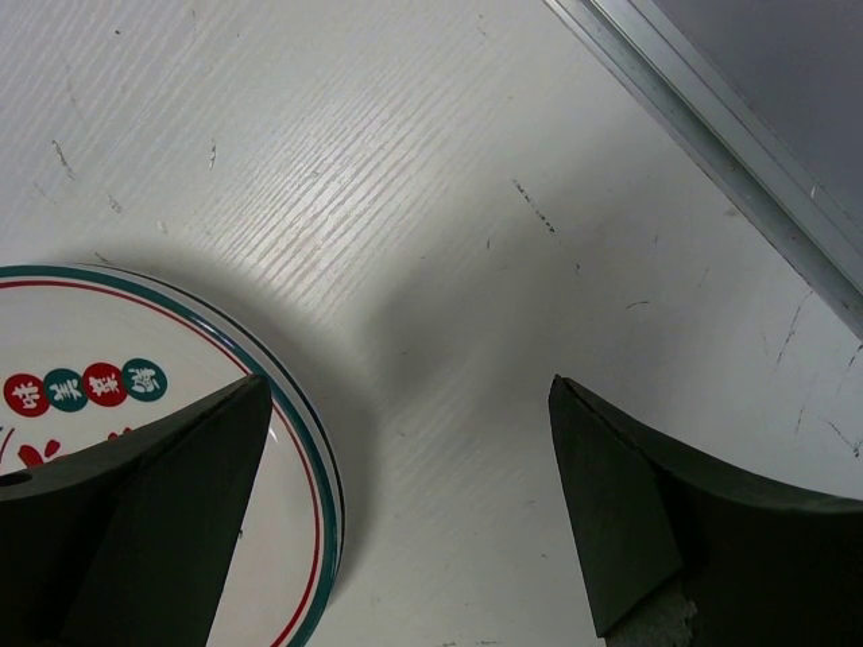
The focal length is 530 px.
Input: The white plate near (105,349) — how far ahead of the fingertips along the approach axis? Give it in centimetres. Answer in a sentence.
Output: That'd be 3.9 cm.
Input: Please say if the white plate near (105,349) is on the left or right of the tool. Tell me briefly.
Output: Left, no doubt.
